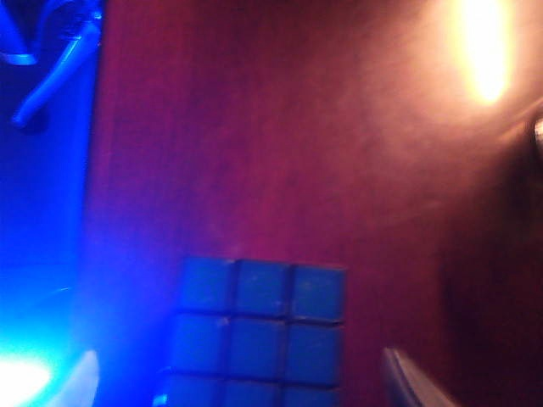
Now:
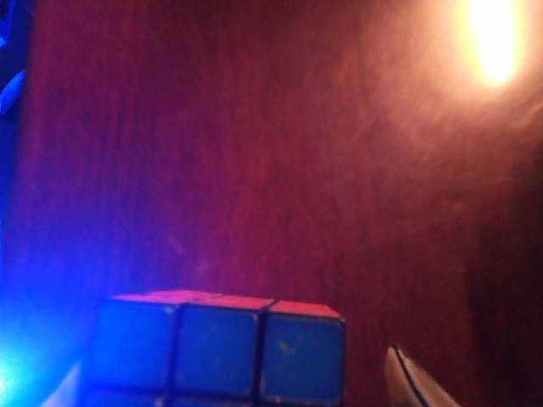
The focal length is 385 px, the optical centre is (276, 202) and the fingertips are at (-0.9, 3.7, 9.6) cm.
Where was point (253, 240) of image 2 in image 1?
[275, 228]
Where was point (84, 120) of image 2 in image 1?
[144, 134]
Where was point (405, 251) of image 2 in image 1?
[391, 237]
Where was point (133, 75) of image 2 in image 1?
[182, 100]
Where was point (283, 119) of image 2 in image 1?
[299, 135]
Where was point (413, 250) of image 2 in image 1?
[397, 237]
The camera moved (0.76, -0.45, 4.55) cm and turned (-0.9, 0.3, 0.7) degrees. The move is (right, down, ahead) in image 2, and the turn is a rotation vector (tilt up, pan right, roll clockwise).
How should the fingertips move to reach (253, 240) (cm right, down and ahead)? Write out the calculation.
In image 1: (275, 228)
Lens distortion: small
Corrected for the turn = (275, 228) rotated by (0.9, -0.3, -0.7) degrees = (273, 222)
Disparity in x = 273 - 253 = 20 px
Pixels from centre = 273 - 276 = -3 px
Depth = (focal length * move right - pixels from centre * move ahead) / disparity = (385 * 0.76 - (-3) * 4.55) / 20 = (292.6 - (-13.65)) / 20 = 306.25 / 20 = 15.3 cm
Right of the camera = (x - centre x) * depth / focal length = (253 - 276) * 15.3 / 385 = -0.9 cm
Down from the camera = (y - centre y) * depth / focal length = (240 - 202) * 15.3 / 385 = 1.5 cm
Offset = (right, down, depth) - fingertips = (-0.9, 1.5, 15.3) - (-0.9, 3.7, 9.6) = (0.0, -2.2, 5.7) cm
Is that point where the fingertips would close? no
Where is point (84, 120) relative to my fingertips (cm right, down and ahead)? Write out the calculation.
In image 1: (144, 134)
Lens distortion: small
Corrected for the turn = (144, 134) rotated by (0.9, -0.3, -0.7) degrees = (140, 129)
Disparity in x = 140 - 84 = 56 px
Pixels from centre = 140 - 276 = -136 px
Depth = (focal length * move right - pixels from centre * move ahead) / disparity = (385 * 0.76 - (-136) * 4.55) / 56 = (292.6 - (-618.8)) / 56 = 911.4 / 56 = 16.3 cm
Right of the camera = (x - centre x) * depth / focal length = (84 - 276) * 16.3 / 385 = -8.1 cm
Down from the camera = (y - centre y) * depth / focal length = (120 - 202) * 16.3 / 385 = -3.5 cm
Offset = (right, down, depth) - fingertips = (-8.1, -3.5, 16.3) - (-0.9, 3.7, 9.6) = (-7.2, -7.2, 6.7) cm
Is that point where the fingertips would close? no
